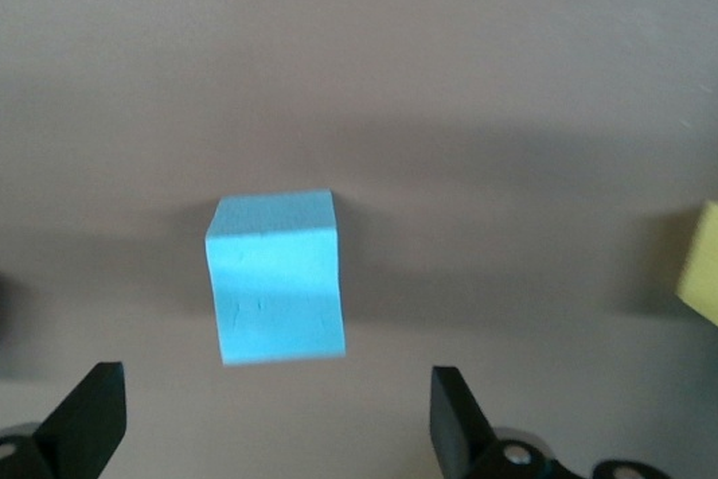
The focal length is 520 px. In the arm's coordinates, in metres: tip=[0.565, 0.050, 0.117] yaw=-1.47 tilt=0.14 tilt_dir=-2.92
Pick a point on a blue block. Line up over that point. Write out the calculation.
Blue block: pixel (269, 242)
Going straight down, the gripper lands at: (287, 285)
Gap right in the picture ≈ -0.007 m
Gap up in the picture ≈ 0.020 m
Picture right, in the arm's axes = (cos(yaw), sin(yaw)) = (cos(-1.47), sin(-1.47)) = (0.101, -0.995)
Picture up, in the arm's axes = (-sin(yaw), cos(yaw)) = (0.995, 0.101)
Move = gap right × picture right + gap up × picture up = -0.007 × (0.101, -0.995) + 0.020 × (0.995, 0.101) = (0.019, 0.009) m
New position = tip + move = (0.565, 0.050) + (0.019, 0.009) = (0.584, 0.059) m
Length of the move = √(0.019² + 0.009²) = 0.021 m
Lined up already (within 0.02 m)? 0.021 ≥ 0.02, so no
